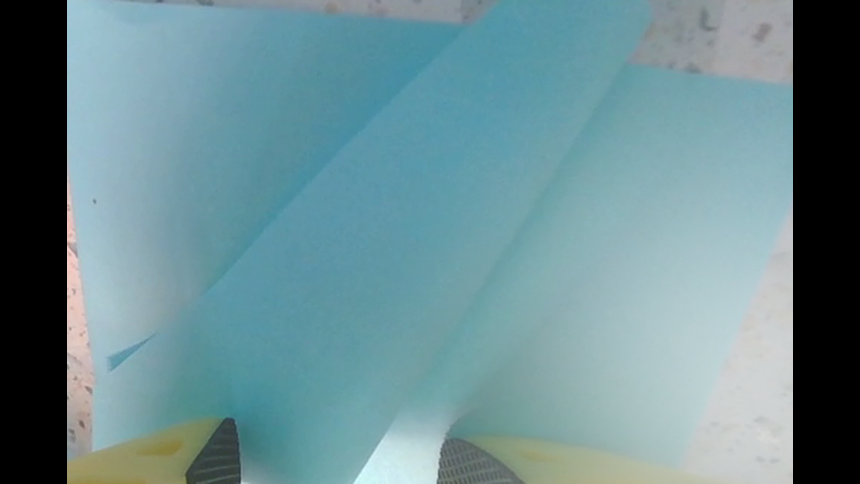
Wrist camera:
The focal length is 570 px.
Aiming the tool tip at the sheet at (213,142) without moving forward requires one inch left and two inches up.
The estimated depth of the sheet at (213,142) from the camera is three inches.
